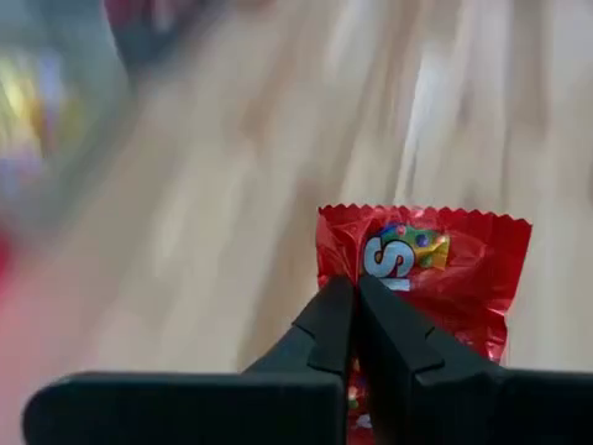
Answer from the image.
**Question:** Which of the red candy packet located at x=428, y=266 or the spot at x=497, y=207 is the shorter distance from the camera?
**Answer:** the red candy packet located at x=428, y=266

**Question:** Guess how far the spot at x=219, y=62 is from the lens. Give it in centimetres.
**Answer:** about 45.6 centimetres

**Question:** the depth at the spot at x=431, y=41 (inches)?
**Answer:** about 17.8 inches

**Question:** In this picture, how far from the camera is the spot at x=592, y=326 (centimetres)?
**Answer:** about 28.0 centimetres

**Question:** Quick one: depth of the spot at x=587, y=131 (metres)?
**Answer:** about 0.372 metres

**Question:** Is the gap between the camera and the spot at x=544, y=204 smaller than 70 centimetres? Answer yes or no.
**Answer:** yes

